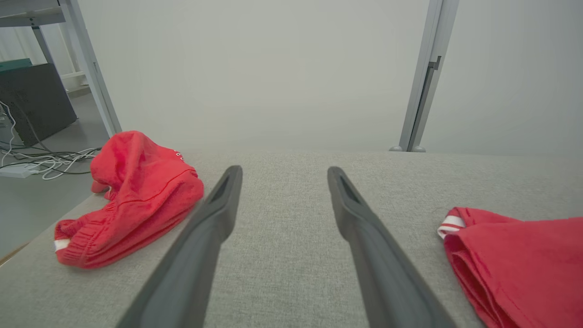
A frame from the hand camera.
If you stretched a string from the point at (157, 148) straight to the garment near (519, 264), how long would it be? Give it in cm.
46.6 centimeters.
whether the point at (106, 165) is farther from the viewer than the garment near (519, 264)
Yes.
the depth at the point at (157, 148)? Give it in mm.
374 millimeters.
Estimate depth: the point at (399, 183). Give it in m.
0.310 meters.
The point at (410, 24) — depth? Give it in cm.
54.0 centimeters.
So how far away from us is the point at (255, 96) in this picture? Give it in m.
0.683 meters.
